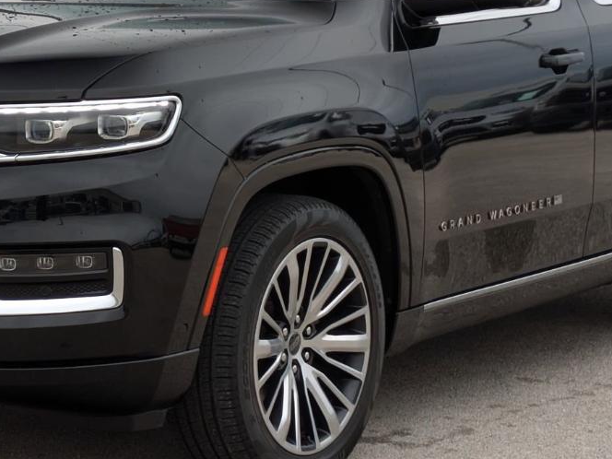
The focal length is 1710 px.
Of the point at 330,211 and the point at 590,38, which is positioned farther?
the point at 590,38

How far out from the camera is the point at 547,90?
5.92 metres

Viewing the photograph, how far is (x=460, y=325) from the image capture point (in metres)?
5.81

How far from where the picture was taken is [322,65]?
502 centimetres

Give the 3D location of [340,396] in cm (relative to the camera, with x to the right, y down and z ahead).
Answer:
(10, 50, 518)

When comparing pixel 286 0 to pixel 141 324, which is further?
pixel 286 0

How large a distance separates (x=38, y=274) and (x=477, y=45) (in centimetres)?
191

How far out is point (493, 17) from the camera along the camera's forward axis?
5.75 m

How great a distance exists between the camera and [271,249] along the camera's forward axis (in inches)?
188

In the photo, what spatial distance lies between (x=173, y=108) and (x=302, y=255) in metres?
0.70

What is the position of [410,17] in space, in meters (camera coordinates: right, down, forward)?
(0.33, -0.67, 5.39)

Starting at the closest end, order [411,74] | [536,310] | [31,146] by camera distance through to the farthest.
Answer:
[31,146] → [411,74] → [536,310]

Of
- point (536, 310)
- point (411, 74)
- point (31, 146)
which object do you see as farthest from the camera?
point (536, 310)

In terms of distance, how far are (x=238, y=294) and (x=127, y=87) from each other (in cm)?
68

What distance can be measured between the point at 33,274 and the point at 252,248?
656 millimetres

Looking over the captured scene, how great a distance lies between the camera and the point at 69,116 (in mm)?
4392

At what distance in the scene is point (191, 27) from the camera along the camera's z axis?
4.90 meters

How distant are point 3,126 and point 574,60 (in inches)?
96.1

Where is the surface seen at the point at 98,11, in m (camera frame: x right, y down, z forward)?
(-0.64, -0.67, 5.25)

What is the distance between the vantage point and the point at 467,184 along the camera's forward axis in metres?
5.57

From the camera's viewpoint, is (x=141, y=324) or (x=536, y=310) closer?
(x=141, y=324)

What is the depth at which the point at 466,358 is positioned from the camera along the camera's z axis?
22.5 feet

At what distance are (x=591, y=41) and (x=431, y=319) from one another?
1.30 metres
